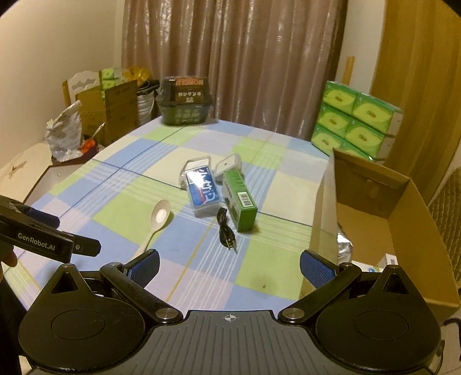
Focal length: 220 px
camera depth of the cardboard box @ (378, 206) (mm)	430
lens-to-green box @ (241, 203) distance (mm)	358
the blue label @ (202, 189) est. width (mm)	48
